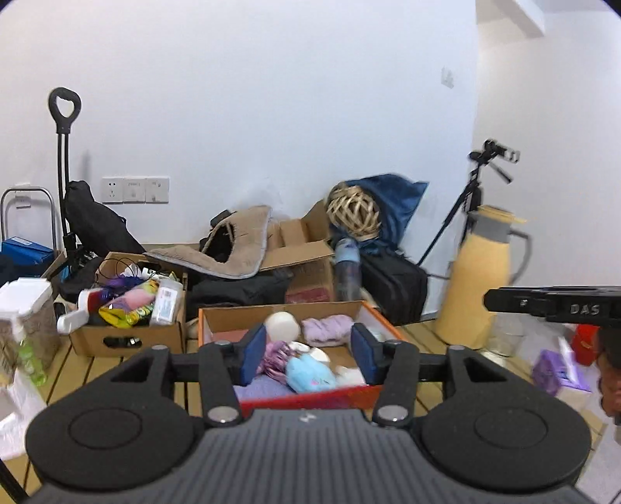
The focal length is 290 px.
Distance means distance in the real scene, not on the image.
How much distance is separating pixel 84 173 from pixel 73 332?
706mm

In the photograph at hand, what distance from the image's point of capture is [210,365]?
0.275 ft

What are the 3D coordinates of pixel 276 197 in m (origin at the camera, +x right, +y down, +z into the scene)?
(-0.114, -0.211, 0.989)

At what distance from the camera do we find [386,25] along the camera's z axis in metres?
0.93

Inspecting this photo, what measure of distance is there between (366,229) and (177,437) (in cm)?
100.5

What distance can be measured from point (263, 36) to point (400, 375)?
3.699 ft

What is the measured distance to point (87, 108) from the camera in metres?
0.68

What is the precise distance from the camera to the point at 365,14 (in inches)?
34.56

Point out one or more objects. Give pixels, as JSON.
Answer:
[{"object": "orange box", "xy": [379, 389]}]

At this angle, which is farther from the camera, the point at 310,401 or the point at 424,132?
the point at 424,132

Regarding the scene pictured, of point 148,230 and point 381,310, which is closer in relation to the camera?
point 381,310

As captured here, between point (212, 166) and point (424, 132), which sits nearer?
point (212, 166)

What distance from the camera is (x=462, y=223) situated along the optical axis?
1.40 metres

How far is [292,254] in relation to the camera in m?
0.69

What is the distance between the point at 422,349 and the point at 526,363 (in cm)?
28.7

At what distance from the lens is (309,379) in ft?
1.26

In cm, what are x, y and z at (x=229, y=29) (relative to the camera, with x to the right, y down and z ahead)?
(-28.1, -81.2, 76.0)

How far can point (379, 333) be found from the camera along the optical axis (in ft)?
1.72
